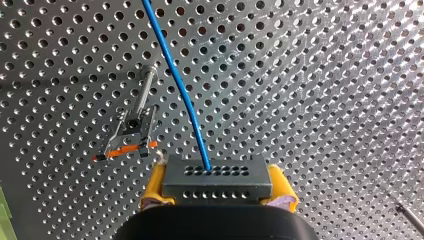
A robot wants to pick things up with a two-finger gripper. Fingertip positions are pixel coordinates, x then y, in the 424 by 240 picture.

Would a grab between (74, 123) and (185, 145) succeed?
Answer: Yes

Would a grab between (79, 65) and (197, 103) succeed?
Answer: No

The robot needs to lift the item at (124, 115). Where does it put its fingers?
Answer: [[124, 92], [135, 165]]

